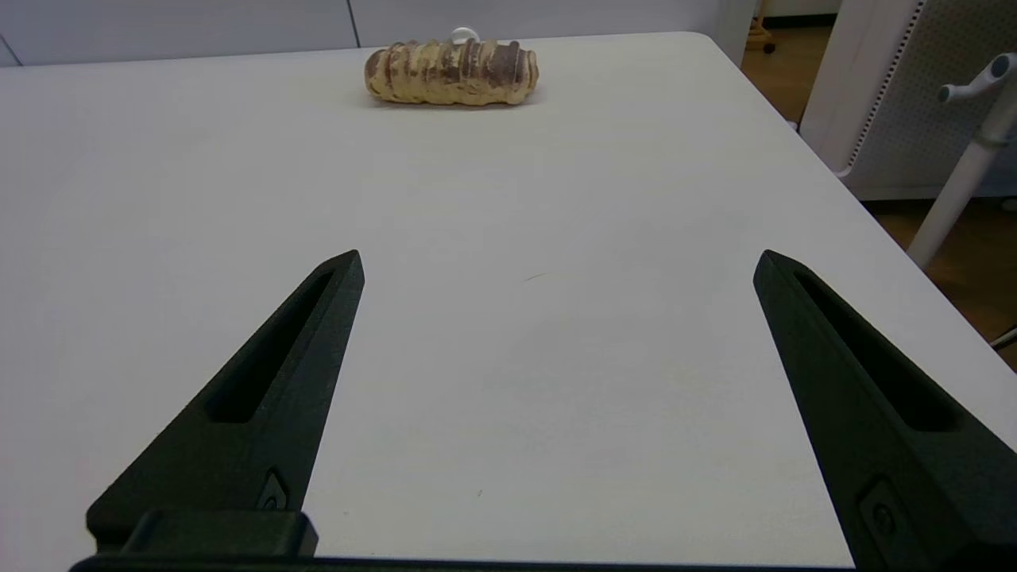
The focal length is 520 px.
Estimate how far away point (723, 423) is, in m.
0.22
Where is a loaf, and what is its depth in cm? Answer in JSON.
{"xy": [451, 72], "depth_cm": 44.2}
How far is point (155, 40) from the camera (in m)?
0.61
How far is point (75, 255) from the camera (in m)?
0.34
